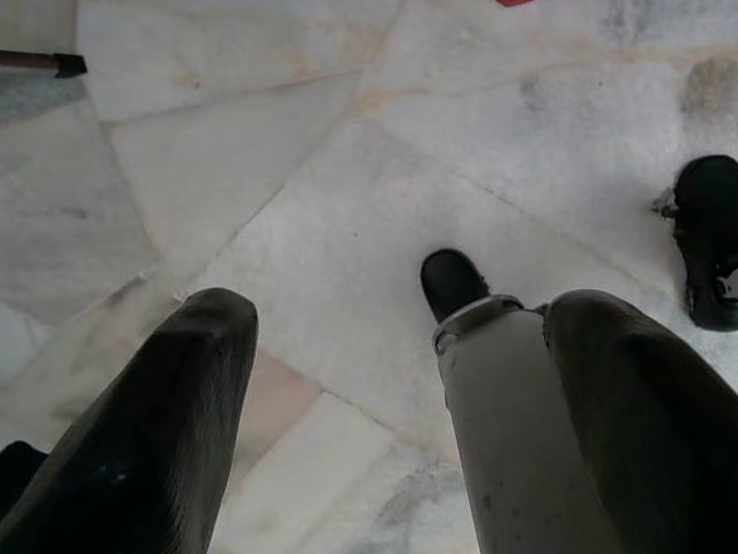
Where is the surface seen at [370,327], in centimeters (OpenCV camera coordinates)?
(0.3, 6.5, 64.3)

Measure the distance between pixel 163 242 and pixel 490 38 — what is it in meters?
0.474

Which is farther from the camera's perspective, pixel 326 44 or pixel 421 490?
pixel 421 490

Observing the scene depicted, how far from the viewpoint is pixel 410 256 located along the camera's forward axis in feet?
2.058

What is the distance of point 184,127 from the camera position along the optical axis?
63.6 centimetres

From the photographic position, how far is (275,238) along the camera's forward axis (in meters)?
0.643

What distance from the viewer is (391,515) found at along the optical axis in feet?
2.222

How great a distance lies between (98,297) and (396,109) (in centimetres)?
46.9

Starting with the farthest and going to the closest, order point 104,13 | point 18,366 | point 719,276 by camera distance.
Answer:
point 18,366
point 104,13
point 719,276

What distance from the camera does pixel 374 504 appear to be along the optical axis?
67.8cm

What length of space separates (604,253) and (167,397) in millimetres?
624

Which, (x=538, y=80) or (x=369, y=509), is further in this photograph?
(x=369, y=509)

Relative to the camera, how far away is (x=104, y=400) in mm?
63

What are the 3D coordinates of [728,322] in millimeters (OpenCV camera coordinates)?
(400, 51, 558)

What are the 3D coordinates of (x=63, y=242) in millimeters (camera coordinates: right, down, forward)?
(-413, -46, 682)

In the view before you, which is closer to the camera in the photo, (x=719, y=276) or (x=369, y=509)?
(x=719, y=276)

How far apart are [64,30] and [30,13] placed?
4.9 cm

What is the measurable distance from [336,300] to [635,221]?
0.371 metres

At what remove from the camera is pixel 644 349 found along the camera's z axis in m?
0.072

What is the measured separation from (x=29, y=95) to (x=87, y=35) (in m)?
0.113

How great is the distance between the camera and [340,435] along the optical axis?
669mm

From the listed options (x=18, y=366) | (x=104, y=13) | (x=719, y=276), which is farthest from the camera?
(x=18, y=366)

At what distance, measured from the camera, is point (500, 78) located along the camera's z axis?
0.588 metres
